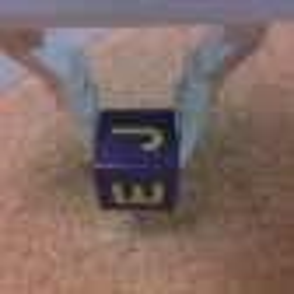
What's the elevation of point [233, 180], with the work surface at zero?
It's 0.0 centimetres up.
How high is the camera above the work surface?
It's 19.5 centimetres up.
